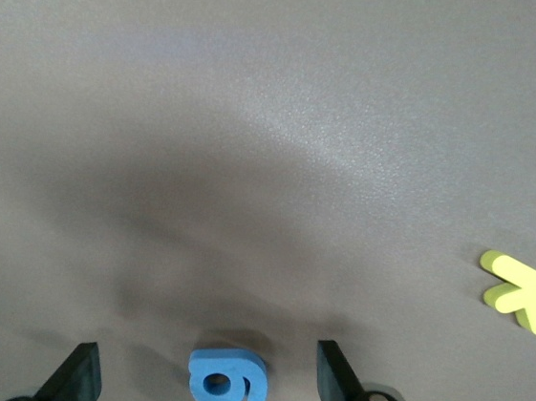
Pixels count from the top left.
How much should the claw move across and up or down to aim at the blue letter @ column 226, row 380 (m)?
0.008 to the right, then 0.013 down

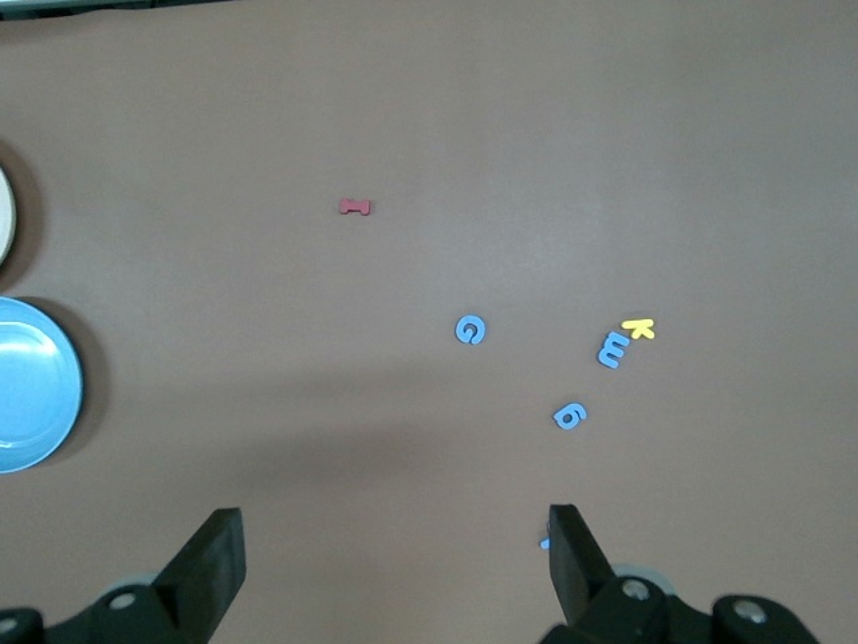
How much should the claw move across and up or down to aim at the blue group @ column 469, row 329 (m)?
0.056 to the right, then 0.006 up

